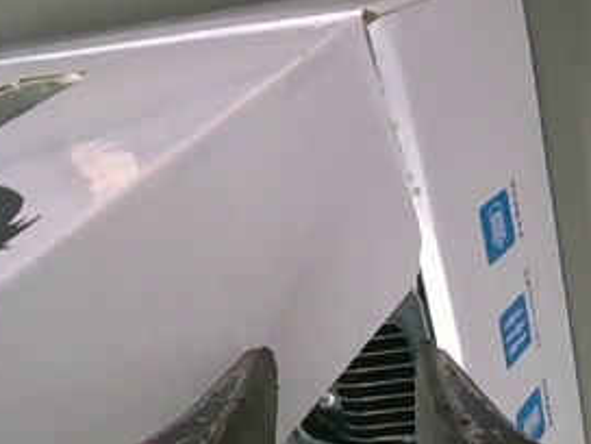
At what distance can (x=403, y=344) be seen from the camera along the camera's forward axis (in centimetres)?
22.0

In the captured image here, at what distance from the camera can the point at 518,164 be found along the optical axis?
0.722 ft

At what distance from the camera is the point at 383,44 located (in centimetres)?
17.9

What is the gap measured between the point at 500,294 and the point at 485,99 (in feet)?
0.162

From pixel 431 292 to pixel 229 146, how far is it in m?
0.068

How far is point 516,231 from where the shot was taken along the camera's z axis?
0.720ft

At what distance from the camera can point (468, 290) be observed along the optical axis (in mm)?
201

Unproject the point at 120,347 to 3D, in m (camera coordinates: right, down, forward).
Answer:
(-0.027, 0.020, 0.137)

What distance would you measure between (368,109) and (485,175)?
0.043 m

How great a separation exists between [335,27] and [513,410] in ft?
0.366

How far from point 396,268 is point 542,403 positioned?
0.078 m

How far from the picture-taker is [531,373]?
0.228m

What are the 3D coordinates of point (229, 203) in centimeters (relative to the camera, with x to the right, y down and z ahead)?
(-1.1, -0.3, 15.3)

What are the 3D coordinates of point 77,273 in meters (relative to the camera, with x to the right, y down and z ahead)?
(-0.033, 0.008, 0.132)

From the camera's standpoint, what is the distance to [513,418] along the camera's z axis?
22.1 cm

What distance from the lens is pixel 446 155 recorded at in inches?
7.62

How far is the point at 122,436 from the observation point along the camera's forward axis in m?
0.138

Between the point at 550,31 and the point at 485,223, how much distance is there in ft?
0.177
